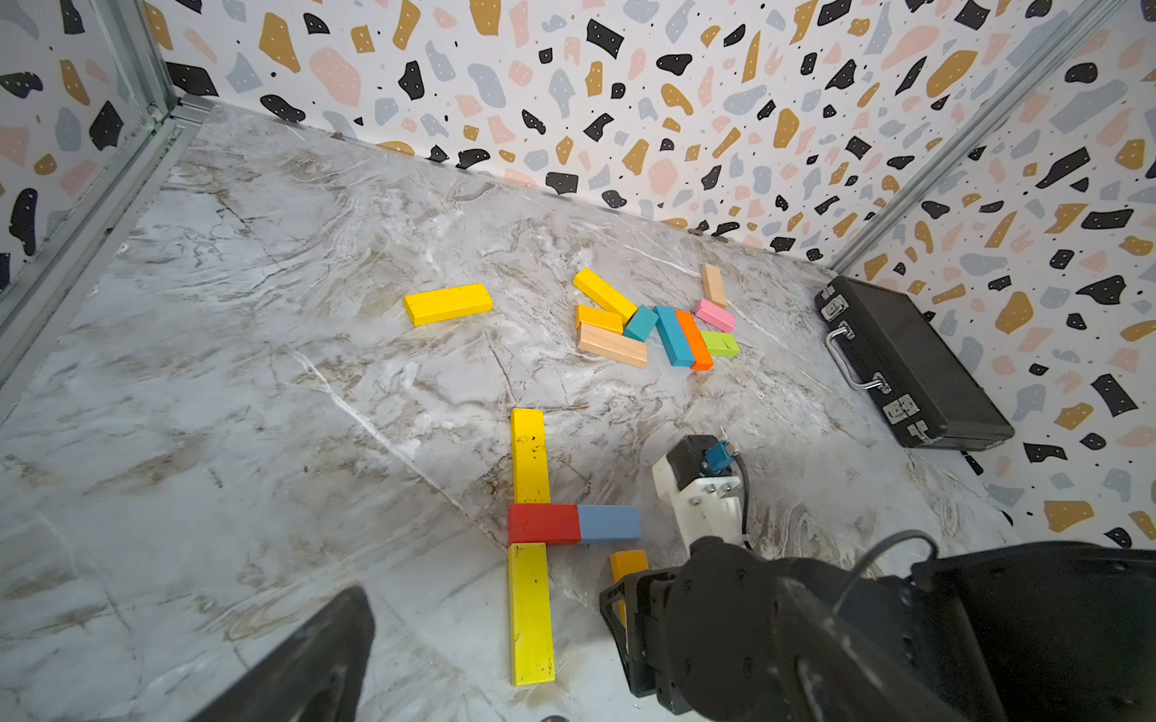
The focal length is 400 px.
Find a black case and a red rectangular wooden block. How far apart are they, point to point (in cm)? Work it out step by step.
Black case: at (937, 410), depth ≈ 57.5 cm
Red rectangular wooden block: at (539, 522), depth ≈ 34.0 cm
Gap across the image ≈ 55.2 cm
Depth gap = 57.5 - 34.0 = 23.5 cm
Total distance = sqrt(gap across the image^2 + depth gap^2) = sqrt(55.2^2 + 23.5^2) = 60.0 cm
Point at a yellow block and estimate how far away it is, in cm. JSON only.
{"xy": [531, 635], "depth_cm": 29.5}
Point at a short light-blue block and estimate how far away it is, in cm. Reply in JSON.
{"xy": [604, 522], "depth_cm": 36.1}
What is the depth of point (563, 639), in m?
0.31
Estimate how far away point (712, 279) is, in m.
0.66
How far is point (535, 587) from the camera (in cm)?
31.3
